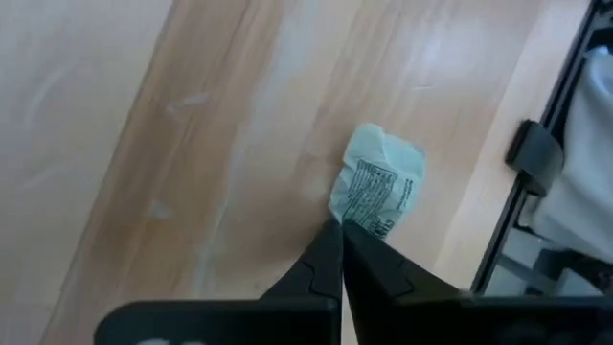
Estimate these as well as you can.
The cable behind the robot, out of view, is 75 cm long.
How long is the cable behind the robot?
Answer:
The cable behind the robot is 75 cm long.
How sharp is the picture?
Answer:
The picture is rather soft and blurry, so fine print can't be read.
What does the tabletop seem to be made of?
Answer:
Wood or wood-effect laminate
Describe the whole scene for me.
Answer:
A small, crumpled, pale piece with dark printing lies on a brown wood-grain surface, right by the tips of a black gripper. On the right side there is a dark-edged item with a black clip-like part and something white next to it.
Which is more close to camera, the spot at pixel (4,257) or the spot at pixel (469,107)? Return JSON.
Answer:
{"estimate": "spot at pixel (4,257)"}
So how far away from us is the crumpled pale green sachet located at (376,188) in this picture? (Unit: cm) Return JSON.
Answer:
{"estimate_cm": 11.0}
